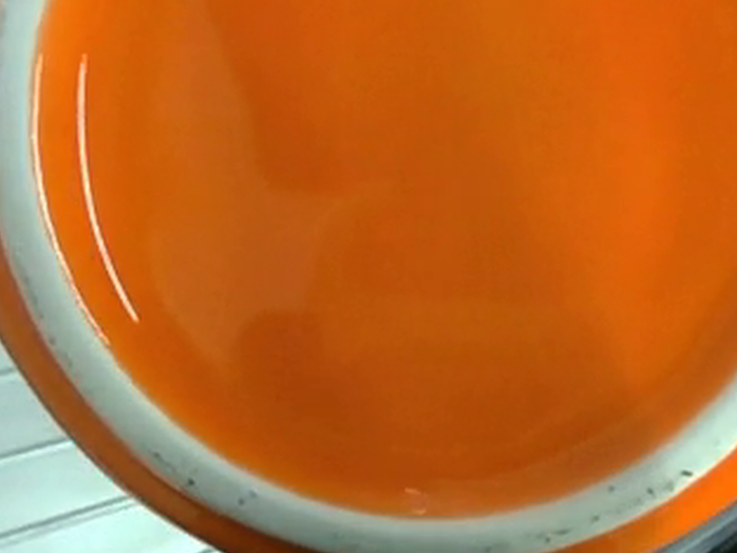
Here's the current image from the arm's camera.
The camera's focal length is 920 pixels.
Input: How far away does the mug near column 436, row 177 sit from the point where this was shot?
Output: 3.4 in
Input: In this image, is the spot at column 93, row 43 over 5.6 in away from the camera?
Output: no
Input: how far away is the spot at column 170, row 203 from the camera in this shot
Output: 3.3 in
